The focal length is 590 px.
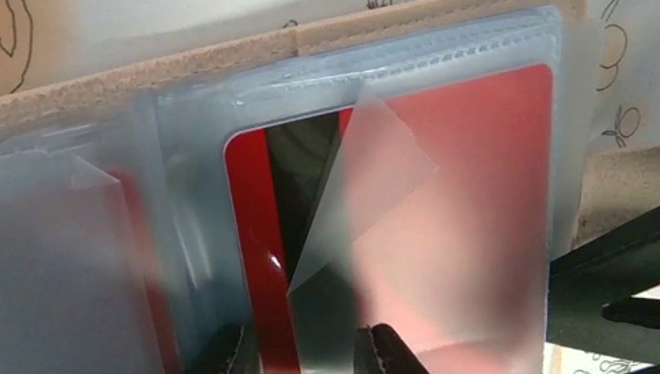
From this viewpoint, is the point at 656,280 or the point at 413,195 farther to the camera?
the point at 656,280

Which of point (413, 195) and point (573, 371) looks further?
point (573, 371)

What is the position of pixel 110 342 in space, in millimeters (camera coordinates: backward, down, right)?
(-84, 22, -31)

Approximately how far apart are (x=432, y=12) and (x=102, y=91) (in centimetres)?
5.4

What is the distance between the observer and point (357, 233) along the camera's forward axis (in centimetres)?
9.2

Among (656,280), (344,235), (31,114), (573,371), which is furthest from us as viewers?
(573,371)

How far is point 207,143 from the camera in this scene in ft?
0.262

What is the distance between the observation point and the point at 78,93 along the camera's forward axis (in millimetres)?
73

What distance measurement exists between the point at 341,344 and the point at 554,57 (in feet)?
0.196

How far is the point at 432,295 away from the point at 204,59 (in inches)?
2.17

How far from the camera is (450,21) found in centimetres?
9.6

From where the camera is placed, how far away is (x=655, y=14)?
4.86 inches

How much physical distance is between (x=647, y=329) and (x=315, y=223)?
75 millimetres

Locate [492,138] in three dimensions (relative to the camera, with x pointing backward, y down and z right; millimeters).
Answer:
(-95, -8, 26)

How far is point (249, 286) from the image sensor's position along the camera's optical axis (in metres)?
0.089

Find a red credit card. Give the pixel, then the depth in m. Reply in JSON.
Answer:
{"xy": [275, 280], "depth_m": 0.090}

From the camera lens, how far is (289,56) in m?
0.086

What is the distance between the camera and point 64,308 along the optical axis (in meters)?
0.079
